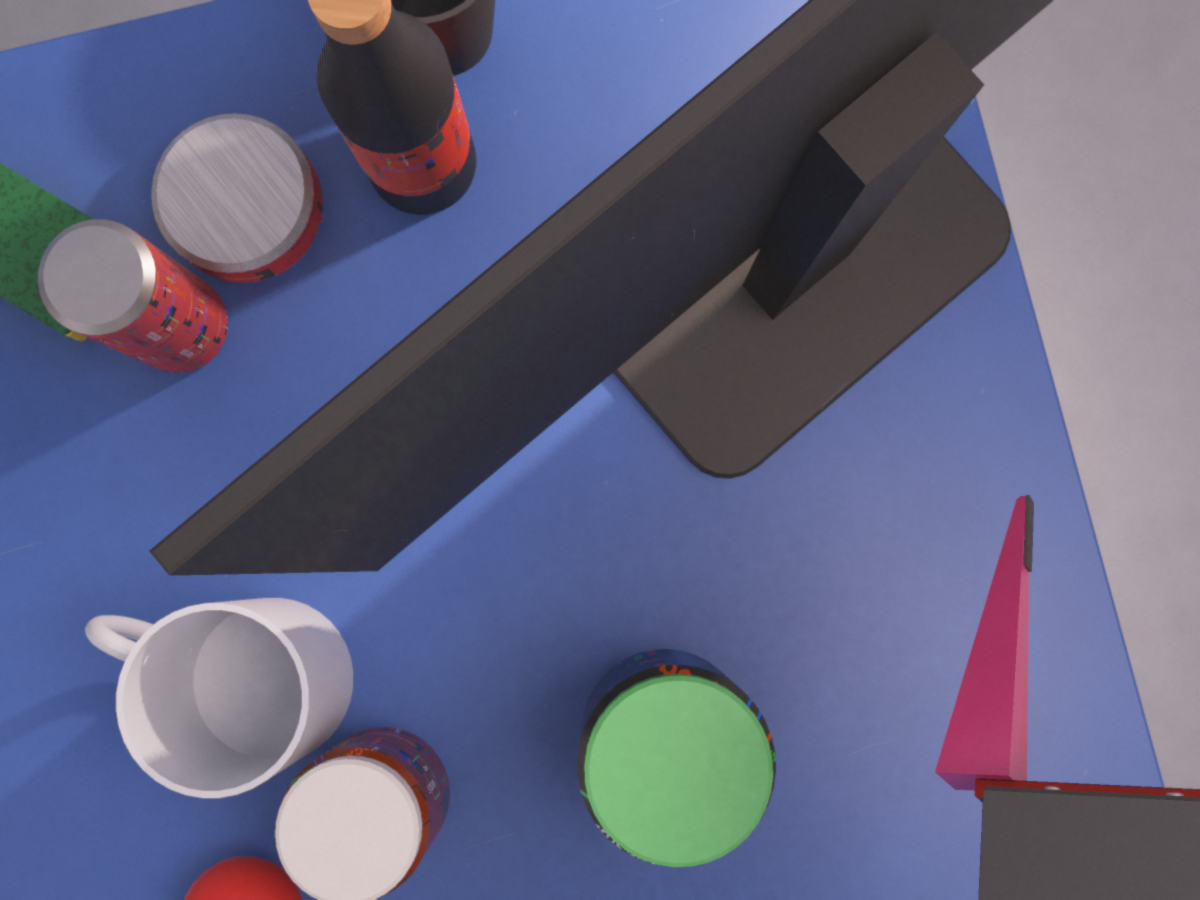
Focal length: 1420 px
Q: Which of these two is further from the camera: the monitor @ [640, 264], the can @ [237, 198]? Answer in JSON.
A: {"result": "can"}
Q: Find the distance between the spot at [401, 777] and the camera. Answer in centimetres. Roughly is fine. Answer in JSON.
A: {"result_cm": 65}
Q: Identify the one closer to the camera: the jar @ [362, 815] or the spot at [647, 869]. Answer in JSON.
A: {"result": "jar @ [362, 815]"}
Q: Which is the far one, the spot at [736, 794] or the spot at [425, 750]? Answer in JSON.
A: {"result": "spot at [425, 750]"}
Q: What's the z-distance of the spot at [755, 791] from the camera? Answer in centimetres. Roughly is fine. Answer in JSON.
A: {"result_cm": 60}
